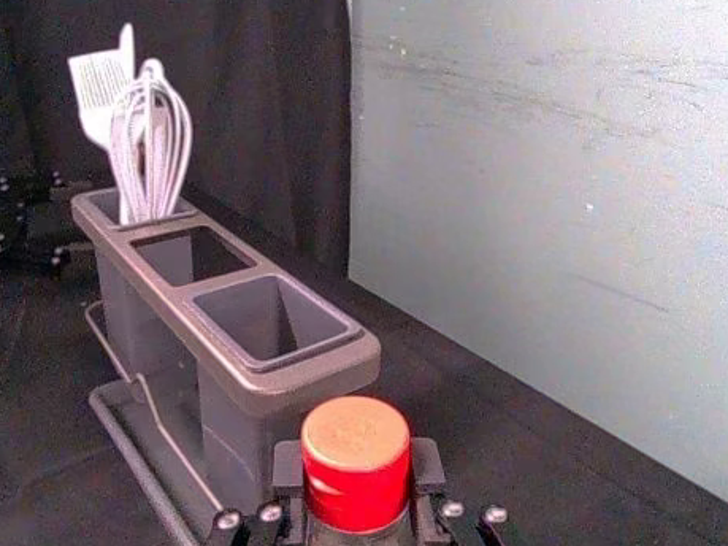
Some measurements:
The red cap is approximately 2.4 centimeters in width.
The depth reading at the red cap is 14.4 centimeters.
